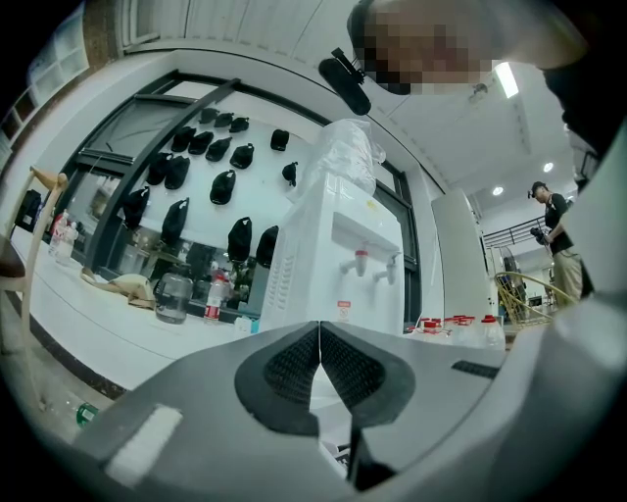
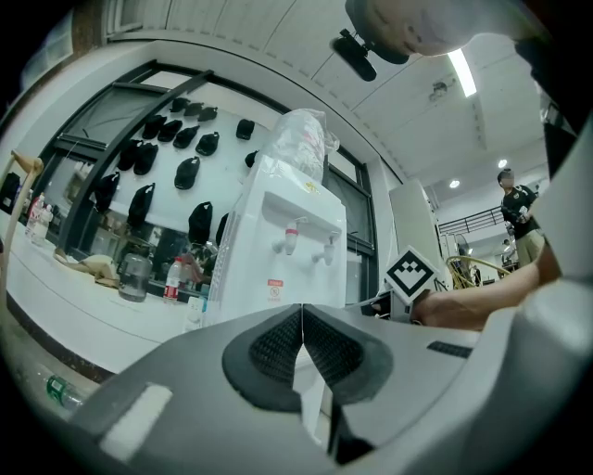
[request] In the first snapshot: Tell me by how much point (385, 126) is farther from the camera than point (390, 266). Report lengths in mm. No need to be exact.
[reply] About 1178 mm
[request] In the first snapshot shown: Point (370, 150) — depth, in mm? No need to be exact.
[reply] About 545 mm
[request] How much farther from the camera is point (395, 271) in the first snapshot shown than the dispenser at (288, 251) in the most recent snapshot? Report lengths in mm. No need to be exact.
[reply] 62 mm
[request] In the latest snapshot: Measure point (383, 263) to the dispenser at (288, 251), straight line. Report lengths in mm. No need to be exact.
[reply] About 1597 mm
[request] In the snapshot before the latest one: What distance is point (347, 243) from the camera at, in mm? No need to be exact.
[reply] About 318 mm
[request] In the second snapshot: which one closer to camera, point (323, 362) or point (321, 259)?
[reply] Point (323, 362)
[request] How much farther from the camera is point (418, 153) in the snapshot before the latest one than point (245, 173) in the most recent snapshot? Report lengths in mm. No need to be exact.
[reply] 833 mm
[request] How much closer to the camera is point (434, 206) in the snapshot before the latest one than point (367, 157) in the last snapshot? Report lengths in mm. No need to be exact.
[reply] 499 mm
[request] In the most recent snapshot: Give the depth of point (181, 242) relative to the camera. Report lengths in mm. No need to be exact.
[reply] About 672 mm
